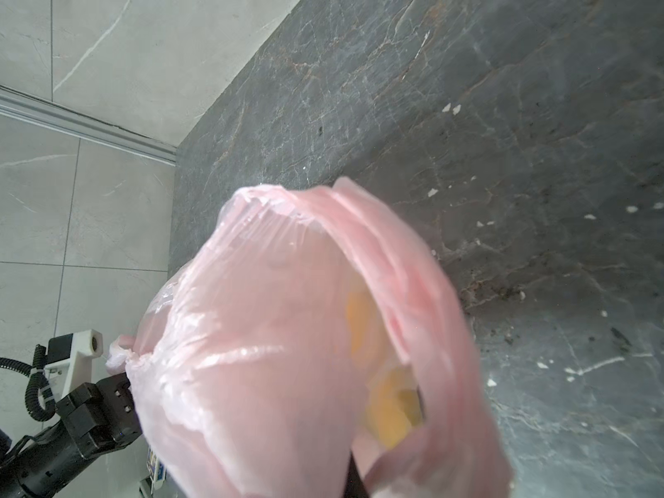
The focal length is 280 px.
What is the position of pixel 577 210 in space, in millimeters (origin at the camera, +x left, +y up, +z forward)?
(-120, 18, 143)

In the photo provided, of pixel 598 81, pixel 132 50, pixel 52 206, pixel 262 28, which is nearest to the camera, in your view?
pixel 598 81

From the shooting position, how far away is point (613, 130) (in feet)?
0.448

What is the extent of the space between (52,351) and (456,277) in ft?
1.508

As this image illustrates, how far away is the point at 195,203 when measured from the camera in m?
0.527

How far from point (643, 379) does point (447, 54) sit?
199mm

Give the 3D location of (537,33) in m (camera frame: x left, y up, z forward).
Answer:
(-0.115, 0.113, 0.162)

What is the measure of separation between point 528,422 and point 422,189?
139 millimetres

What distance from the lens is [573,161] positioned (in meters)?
0.145

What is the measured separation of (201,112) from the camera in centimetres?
57.7

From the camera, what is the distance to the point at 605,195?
0.136 m

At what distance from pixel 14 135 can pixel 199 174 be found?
14.98 inches

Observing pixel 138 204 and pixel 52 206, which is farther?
pixel 138 204

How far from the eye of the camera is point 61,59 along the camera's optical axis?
17.53 inches

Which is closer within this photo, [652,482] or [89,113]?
[652,482]

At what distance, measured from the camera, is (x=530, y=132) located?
0.159 metres

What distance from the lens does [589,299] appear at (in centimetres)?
13.7

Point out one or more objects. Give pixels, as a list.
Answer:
- fake fruits (390, 405)
